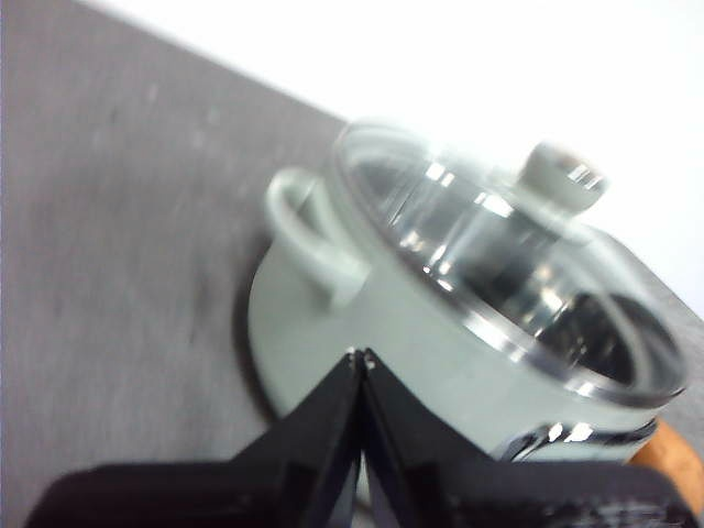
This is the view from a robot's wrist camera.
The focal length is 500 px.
How much reach is still needed along the approach axis to get level with the pot located at [416, 253] (millimeters)?
91 millimetres
Relative to my gripper, is the pot located at [416, 253] on the left or the right?
right
